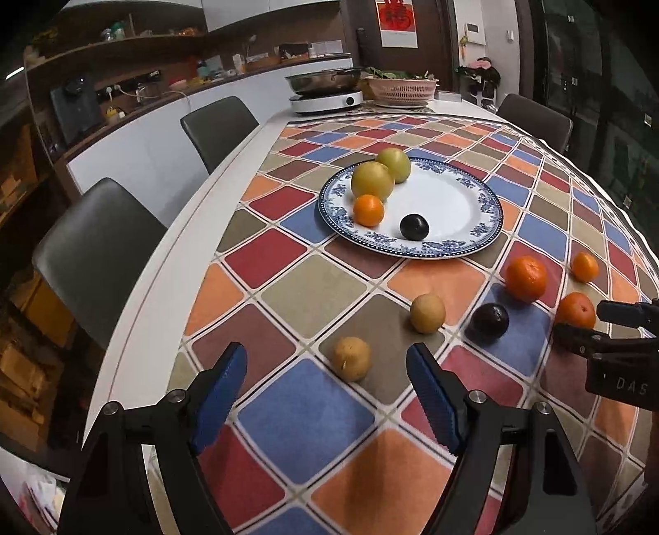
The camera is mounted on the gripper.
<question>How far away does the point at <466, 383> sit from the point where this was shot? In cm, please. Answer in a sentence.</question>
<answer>The camera is separated from the point at <466, 383> by 13.9 cm.</answer>
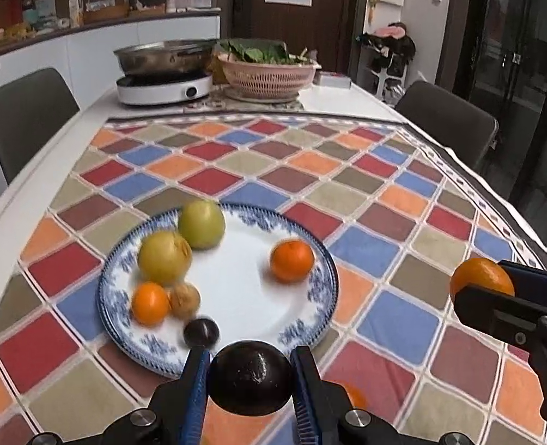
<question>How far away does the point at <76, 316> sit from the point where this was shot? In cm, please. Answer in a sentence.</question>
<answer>The camera is separated from the point at <76, 316> by 24.9 cm.</answer>
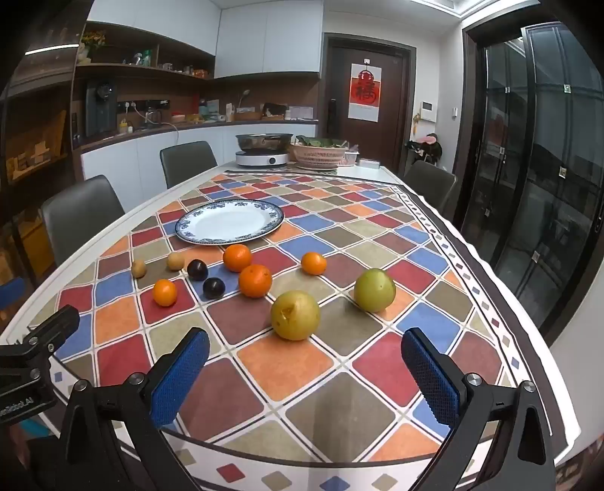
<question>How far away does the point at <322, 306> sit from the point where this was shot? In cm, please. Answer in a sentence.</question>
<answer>The camera is separated from the point at <322, 306> by 26.2 cm.</answer>
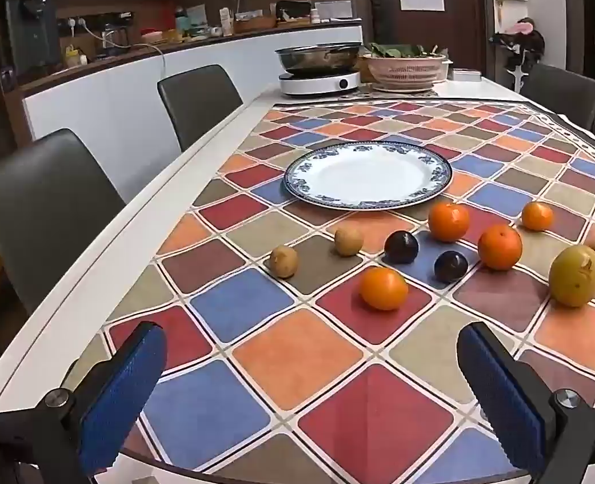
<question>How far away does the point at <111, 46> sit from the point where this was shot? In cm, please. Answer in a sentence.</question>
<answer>The camera is separated from the point at <111, 46> by 133.9 cm.</answer>
